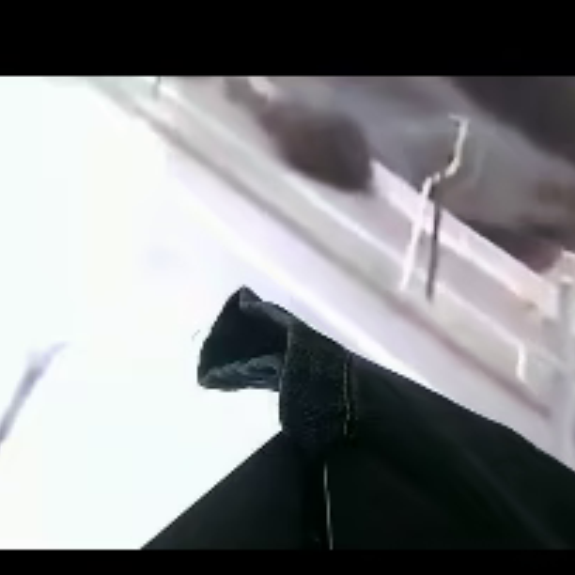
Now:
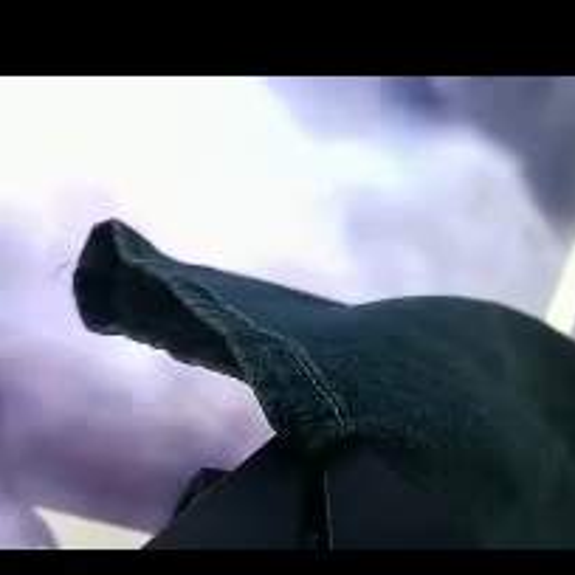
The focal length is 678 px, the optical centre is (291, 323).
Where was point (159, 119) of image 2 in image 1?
[136, 336]
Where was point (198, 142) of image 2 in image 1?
[175, 342]
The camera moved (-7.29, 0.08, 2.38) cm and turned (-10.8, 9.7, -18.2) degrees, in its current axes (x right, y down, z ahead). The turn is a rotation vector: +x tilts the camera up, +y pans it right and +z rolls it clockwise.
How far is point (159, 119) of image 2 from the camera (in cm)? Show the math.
In image 1: (136, 336)
Lens distortion: small
Corrected for the turn = (136, 336) rotated by (10.8, -9.7, 18.2) degrees = (31, 134)
Shift in x = 31 - 159 = -128 px
Pixels from centre = 31 - 291 = -260 px
Depth = (focal length * move right - pixels from centre * move ahead) / shift = (678 * (-7.29) - (-260) * 2.38) / (-128) = (-4942.62 - (-618.8)) / (-128) = -4323.82 / (-128) = 33.8 cm
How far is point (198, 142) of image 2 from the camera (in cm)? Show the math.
In image 1: (175, 342)
Lens distortion: small
Corrected for the turn = (175, 342) rotated by (10.8, -9.7, 18.2) degrees = (71, 154)
Shift in x = 71 - 198 = -127 px
Pixels from centre = 71 - 291 = -220 px
Depth = (focal length * move right - pixels from centre * move ahead) / shift = (678 * (-7.29) - (-220) * 2.38) / (-127) = (-4942.62 - (-523.6)) / (-127) = -4419.02 / (-127) = 34.8 cm
